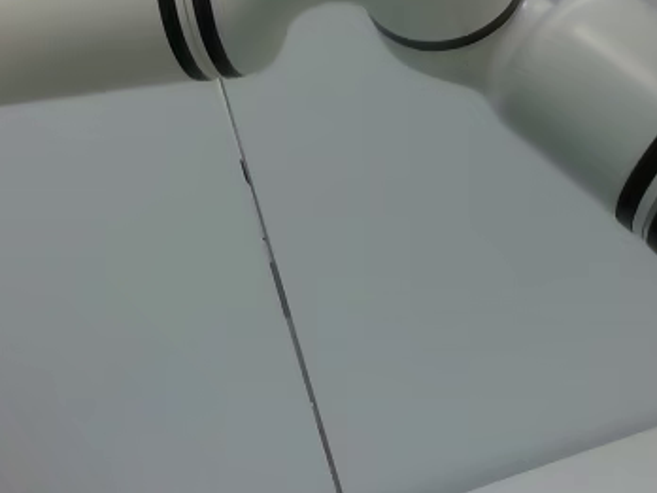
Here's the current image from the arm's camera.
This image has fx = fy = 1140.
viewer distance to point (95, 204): 83.8 centimeters
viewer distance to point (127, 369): 84.5 centimeters
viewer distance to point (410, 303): 87.6 centimeters
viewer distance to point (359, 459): 86.9 centimeters
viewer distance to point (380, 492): 87.2 centimeters
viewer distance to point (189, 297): 85.3 centimeters
